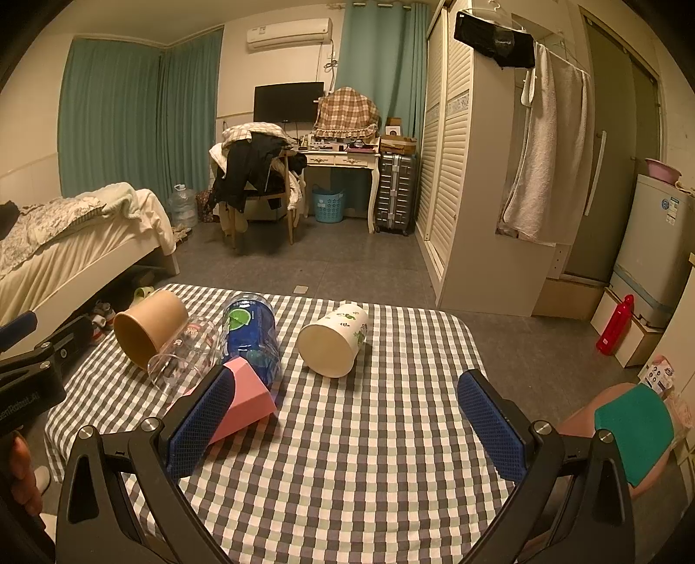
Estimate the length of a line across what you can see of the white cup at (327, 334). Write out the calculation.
Real size ~ 6.5 cm
Endpoints: (306, 325), (359, 348)
Size in pixels = sqrt((359 - 306)**2 + (348 - 325)**2) = 58 px
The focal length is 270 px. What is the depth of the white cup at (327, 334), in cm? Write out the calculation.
Distance = focal length * real size / size in pixels = 270 * 6.5 / 58 = 30.3 cm
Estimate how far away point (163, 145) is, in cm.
254.6
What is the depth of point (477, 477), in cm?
19.4
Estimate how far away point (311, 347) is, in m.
0.31
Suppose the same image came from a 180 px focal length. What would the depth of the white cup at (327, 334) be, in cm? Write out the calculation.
Distance = focal length * real size / size in pixels = 180 * 6.5 / 58 = 20.2 cm
